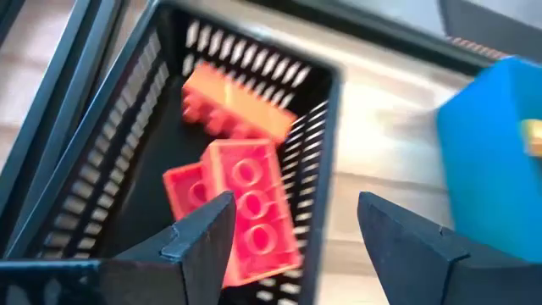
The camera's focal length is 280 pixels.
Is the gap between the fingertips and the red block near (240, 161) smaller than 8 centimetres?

Yes

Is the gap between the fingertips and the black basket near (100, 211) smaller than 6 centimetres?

No

